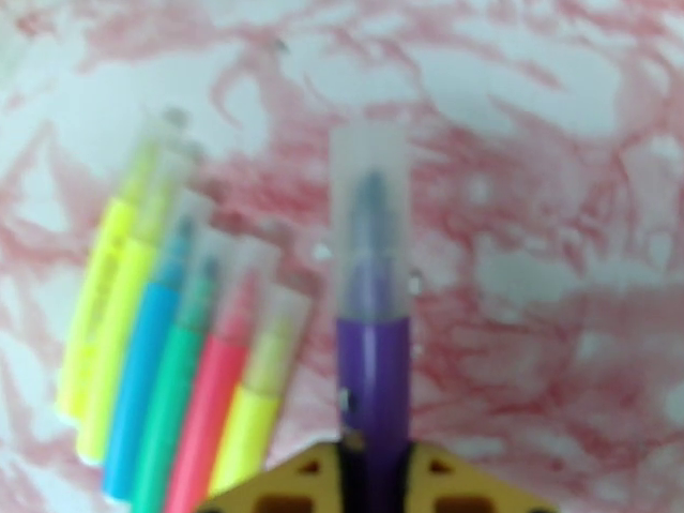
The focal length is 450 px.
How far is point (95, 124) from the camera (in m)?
0.17
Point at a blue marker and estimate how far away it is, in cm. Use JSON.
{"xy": [192, 212], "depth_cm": 15.2}
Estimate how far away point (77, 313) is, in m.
0.14
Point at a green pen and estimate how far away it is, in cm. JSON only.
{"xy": [177, 371], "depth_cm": 13.8}
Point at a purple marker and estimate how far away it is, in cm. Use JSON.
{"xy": [370, 169], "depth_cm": 7.8}
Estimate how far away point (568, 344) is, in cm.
14.2
